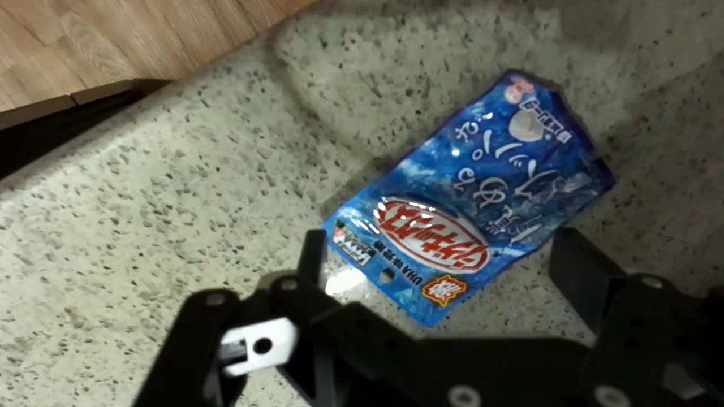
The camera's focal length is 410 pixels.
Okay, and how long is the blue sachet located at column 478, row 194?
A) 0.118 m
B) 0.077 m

A

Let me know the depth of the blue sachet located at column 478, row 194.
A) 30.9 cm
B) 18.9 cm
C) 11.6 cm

B

